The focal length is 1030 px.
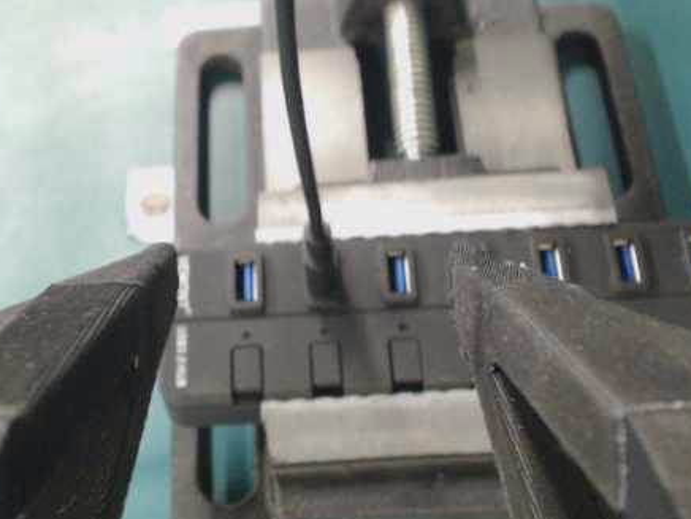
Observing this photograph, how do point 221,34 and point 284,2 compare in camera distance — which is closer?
point 284,2

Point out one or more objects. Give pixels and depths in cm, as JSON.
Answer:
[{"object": "USB", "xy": [316, 261], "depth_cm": 26.0}]

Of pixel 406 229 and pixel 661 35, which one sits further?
pixel 661 35

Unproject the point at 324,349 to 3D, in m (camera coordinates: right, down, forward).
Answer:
(-0.006, 0.024, 0.271)

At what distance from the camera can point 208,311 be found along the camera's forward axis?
10.86 inches

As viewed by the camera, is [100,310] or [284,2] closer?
[100,310]

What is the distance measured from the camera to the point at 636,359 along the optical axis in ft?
0.333

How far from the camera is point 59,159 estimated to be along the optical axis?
14.33 inches

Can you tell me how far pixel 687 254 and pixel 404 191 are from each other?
0.258 feet

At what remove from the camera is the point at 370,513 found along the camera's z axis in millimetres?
264

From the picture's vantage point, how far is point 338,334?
27.4 centimetres

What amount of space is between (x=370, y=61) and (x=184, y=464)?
0.506 feet

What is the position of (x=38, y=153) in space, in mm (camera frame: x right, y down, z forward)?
(-110, -38, 365)

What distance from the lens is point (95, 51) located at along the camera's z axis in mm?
385

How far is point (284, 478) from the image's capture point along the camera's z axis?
265 mm

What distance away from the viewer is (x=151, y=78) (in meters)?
0.379

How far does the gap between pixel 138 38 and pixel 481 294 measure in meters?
0.279

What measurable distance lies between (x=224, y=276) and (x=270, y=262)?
0.013 metres
